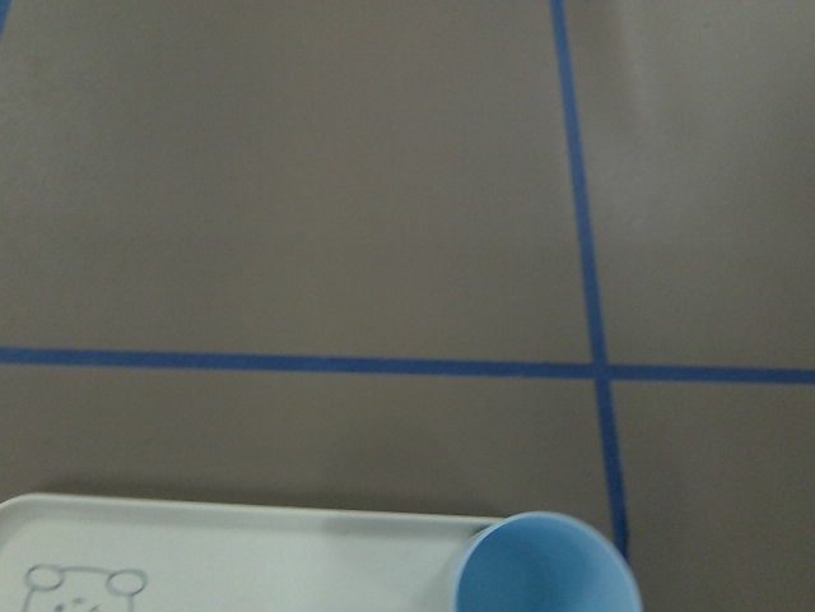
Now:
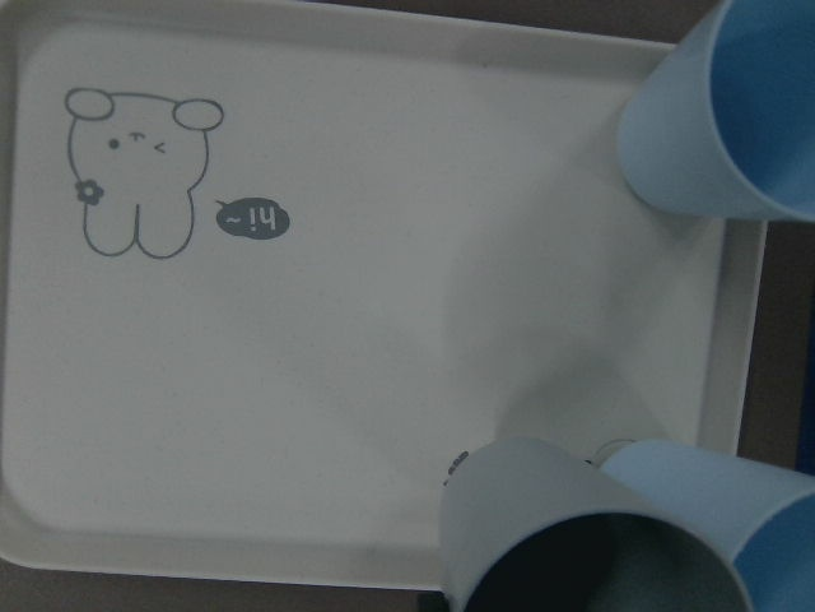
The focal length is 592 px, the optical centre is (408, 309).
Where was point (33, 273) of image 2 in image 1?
out of view
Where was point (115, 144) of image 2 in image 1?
[60, 608]
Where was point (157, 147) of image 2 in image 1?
[93, 608]
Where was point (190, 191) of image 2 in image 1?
out of view
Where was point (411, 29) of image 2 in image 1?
[290, 510]
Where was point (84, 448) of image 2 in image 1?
out of view
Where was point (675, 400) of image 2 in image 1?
out of view
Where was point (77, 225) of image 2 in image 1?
out of view
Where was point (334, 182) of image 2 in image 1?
out of view
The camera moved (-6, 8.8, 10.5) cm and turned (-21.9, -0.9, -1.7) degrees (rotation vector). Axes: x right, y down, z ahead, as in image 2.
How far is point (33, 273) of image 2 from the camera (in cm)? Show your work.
Same point in image 1: out of view, so can't triangulate
Estimated depth ≈ 23.1 cm
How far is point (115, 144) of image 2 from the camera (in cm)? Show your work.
Same point in image 1: (60, 608)
Lens distortion: small
With the camera's turn undone = (60, 608) rotated by (21.9, 0.9, 1.7) degrees = (102, 350)
Disparity in y = 350 − 144 = 206 px
Pixels from centre = 350 − 309 = 41 px
Depth = (focal length × move down − pixels from centre × move ahead) / disparity = (592 × 8.8 − 41 × 10.5) / 206 = (5209.6 − 430.5) / 206 = 4779.1 / 206 = 23.2 cm
